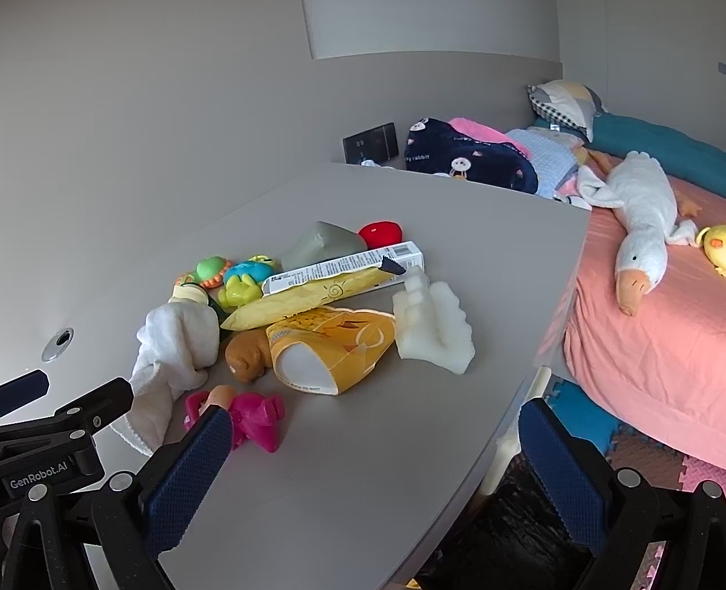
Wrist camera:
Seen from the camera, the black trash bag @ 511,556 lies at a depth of 59.5 centimeters.
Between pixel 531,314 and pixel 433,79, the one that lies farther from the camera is pixel 433,79.
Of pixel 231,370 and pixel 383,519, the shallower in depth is pixel 383,519.
